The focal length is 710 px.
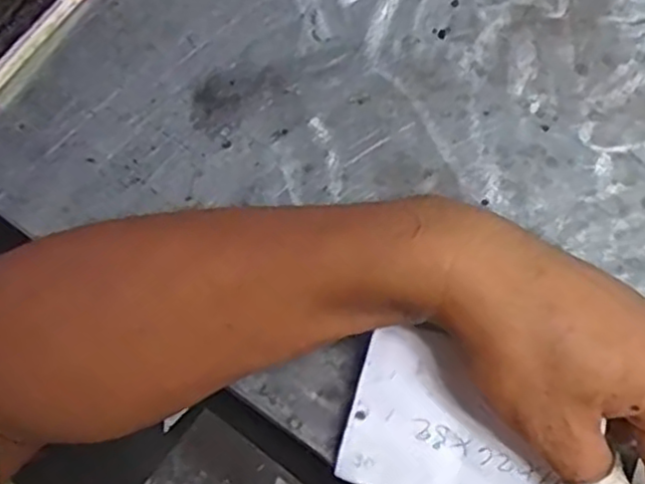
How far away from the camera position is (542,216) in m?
0.36

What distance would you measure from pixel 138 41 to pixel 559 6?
0.25m

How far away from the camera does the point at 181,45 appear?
0.43 meters

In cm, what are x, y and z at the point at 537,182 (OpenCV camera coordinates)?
(11.3, -3.1, 36.7)

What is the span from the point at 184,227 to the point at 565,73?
22.8 cm

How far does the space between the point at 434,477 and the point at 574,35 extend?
253 millimetres

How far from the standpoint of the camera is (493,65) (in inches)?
15.63

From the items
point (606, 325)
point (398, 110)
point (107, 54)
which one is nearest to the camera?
point (606, 325)

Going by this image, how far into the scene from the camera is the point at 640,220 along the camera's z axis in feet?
1.15

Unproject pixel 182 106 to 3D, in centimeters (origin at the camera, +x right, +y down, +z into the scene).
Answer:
(-8.0, -7.8, 41.5)

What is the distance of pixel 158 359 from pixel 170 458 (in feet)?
2.61

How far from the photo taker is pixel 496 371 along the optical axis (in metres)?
0.25

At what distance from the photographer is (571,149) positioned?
0.37 m

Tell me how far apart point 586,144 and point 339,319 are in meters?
0.18

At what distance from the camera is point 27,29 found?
46.1 centimetres

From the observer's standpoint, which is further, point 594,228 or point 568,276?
point 594,228

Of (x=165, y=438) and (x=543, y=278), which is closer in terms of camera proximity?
(x=543, y=278)

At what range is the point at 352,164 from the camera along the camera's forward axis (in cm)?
38.8

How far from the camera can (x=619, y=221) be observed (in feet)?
1.16

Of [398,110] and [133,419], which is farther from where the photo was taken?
[398,110]

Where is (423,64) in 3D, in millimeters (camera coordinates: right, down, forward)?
(58, -102, 403)

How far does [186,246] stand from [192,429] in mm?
810

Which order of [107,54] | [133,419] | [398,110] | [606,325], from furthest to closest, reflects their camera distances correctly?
[107,54], [398,110], [133,419], [606,325]
